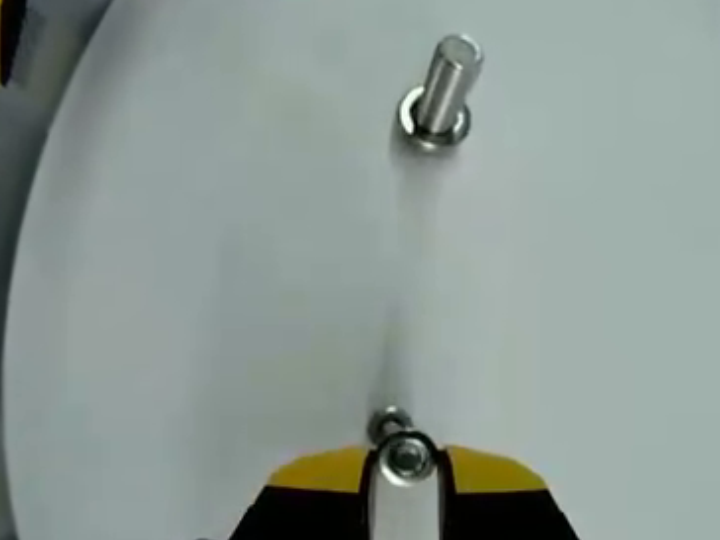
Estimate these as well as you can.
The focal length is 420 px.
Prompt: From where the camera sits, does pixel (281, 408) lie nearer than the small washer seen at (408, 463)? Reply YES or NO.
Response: NO

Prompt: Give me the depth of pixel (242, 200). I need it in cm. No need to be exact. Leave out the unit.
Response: 20

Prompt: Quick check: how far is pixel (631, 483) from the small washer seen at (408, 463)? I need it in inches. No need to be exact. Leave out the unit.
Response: 6

